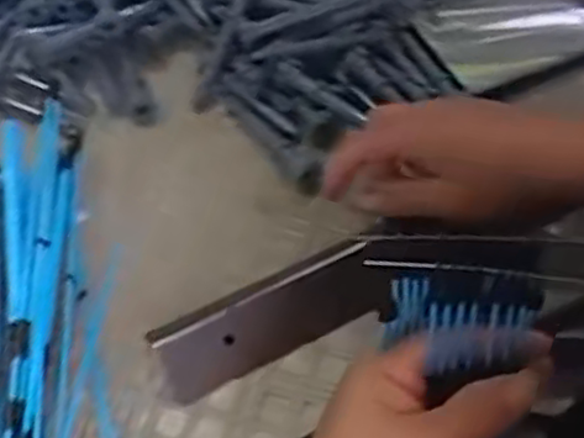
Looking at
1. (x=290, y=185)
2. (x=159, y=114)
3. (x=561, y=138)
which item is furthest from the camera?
(x=159, y=114)

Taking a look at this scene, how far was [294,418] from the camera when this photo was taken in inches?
16.54

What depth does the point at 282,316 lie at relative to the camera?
1.459 ft

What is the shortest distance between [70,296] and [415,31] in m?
0.293

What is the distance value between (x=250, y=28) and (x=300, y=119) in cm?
7.1

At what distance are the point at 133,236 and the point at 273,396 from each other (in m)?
0.138

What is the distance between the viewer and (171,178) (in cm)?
52.9

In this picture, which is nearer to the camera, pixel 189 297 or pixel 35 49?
pixel 189 297

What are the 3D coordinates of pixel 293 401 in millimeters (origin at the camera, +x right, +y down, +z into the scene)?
(1, 94, 427)

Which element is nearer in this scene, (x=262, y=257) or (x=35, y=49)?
(x=262, y=257)

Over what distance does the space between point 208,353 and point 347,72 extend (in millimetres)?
211

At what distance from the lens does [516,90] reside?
1.772 ft

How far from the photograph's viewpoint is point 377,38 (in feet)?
1.804

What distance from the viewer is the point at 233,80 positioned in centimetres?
55.5

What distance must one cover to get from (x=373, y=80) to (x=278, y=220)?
0.365 feet

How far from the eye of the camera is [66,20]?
59.8 cm

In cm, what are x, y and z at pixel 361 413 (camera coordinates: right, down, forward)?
(2.7, 7.5, 32.0)

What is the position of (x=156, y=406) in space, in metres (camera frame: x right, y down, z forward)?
(-0.070, 0.097, 0.431)

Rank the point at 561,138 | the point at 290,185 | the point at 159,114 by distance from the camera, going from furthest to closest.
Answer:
the point at 159,114 > the point at 290,185 > the point at 561,138

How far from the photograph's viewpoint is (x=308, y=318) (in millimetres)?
448

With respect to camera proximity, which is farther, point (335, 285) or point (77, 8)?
point (77, 8)

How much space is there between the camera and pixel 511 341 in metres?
0.341

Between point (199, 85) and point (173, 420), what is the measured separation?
0.242 metres
